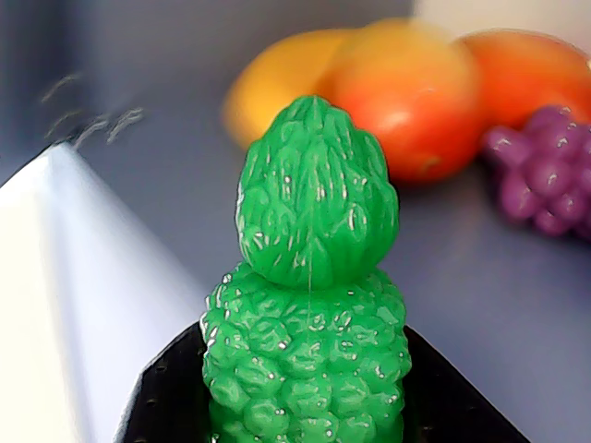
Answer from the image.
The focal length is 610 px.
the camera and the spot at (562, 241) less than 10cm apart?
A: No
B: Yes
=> A: No
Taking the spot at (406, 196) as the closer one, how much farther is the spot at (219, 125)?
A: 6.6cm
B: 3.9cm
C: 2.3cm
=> B: 3.9cm
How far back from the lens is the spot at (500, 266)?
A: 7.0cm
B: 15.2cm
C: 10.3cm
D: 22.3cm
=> D: 22.3cm
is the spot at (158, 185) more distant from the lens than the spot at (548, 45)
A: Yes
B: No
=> B: No
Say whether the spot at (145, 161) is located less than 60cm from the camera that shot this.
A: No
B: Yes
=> B: Yes
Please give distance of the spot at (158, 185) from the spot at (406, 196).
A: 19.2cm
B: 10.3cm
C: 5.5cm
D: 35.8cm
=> B: 10.3cm
